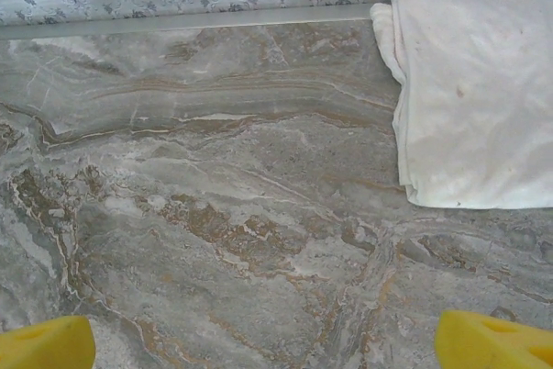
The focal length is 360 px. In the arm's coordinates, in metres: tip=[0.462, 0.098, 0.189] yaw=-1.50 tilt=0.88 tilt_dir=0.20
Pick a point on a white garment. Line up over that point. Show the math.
White garment: pixel (466, 43)
Where the gripper would land: (302, 346)
Error right in the picture ≈ 0.151 m
Error up in the picture ≈ 0.227 m
Picture right, in the arm's axes = (cos(yaw), sin(yaw)) = (cos(-1.50), sin(-1.50)) = (0.071, -0.997)
Picture up, in the arm's axes = (-sin(yaw), cos(yaw)) = (0.997, 0.071)
Move = error right × picture right + error up × picture up = 0.151 × (0.071, -0.997) + 0.227 × (0.997, 0.071) = (0.237, -0.134) m
Target = tip + move = (0.462, 0.098) + (0.237, -0.134) = (0.699, -0.036) m
Length of the move = √(0.237² + (-0.134)²) = 0.272 m
Lined up already (within 0.02 m)? 0.272 ≥ 0.02, so no
